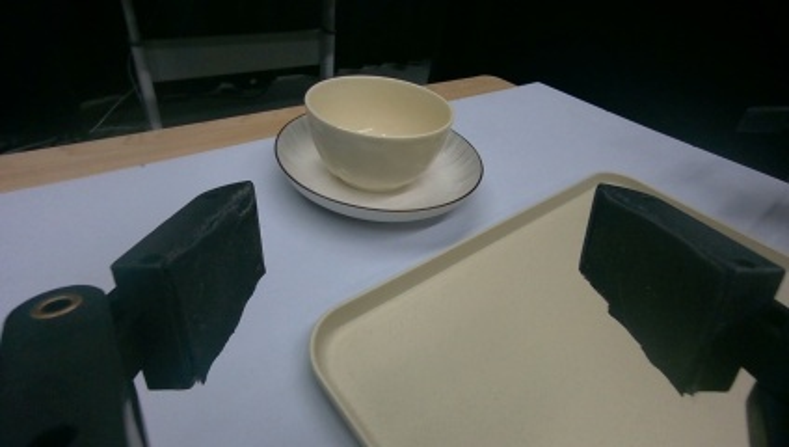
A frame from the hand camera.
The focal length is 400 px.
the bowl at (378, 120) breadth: 0.10 m.
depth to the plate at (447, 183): 0.37 m.
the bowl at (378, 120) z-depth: 0.38 m.
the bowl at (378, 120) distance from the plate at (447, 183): 0.09 m.
